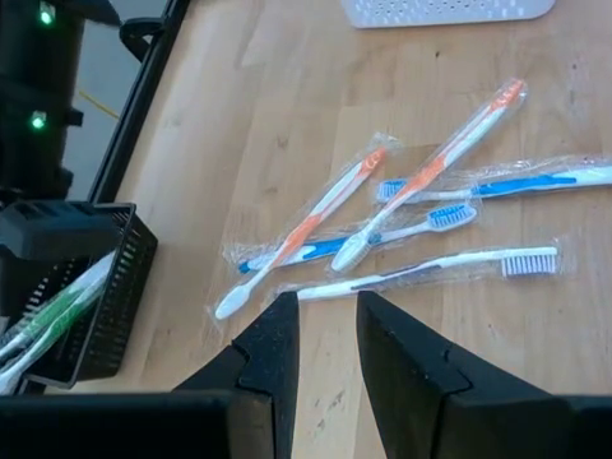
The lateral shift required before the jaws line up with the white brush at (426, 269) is 3 inches to the right.
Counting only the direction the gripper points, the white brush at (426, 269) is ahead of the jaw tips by 6 inches.
